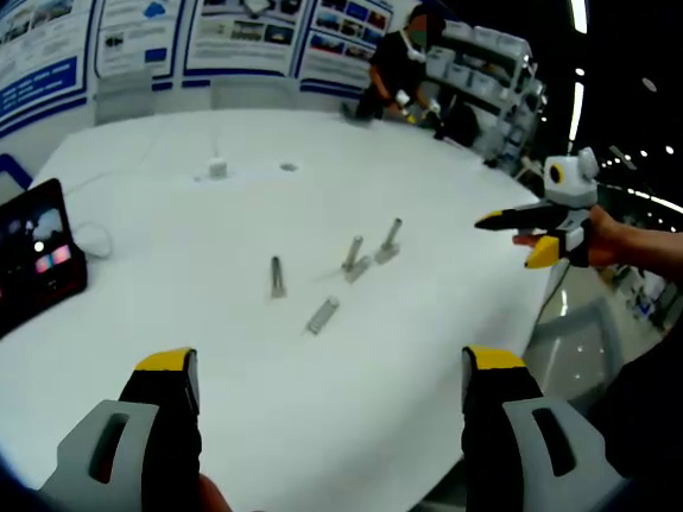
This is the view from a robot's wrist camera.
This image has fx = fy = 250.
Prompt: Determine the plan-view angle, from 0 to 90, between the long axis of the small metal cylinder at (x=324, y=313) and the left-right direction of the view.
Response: approx. 56°

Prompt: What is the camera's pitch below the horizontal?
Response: approx. 41°

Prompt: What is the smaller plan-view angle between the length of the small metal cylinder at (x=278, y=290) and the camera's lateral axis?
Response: approx. 72°

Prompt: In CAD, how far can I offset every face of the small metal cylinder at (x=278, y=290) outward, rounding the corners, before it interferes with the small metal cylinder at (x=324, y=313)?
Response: approx. 0.045m

